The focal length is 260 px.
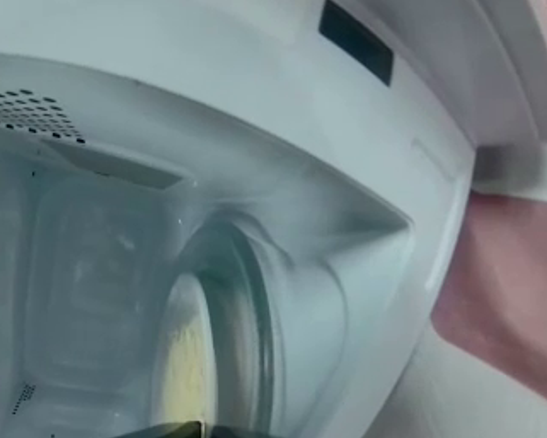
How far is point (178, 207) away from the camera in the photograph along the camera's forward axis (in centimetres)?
27.5

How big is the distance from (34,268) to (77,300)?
6.3cm

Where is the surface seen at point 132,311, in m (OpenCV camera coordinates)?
(-0.168, 0.106, 0.260)

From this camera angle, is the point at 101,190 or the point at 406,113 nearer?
the point at 406,113

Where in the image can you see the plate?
(186, 353)

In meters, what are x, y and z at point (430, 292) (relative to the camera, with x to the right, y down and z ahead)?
(0.054, 0.021, 0.082)

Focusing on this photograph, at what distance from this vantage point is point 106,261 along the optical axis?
245 mm

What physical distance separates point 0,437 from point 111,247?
0.246 m

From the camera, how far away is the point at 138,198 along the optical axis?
25.9cm

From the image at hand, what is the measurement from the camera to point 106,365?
0.242m

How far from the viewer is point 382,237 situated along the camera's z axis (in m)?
0.078

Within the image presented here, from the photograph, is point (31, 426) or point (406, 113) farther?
point (31, 426)

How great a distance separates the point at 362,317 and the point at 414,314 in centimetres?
2.0

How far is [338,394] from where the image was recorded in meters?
0.070

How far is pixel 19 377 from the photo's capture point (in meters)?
0.163

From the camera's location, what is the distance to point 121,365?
9.93 inches

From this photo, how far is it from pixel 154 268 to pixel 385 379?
0.266 m

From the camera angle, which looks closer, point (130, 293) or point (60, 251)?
point (60, 251)
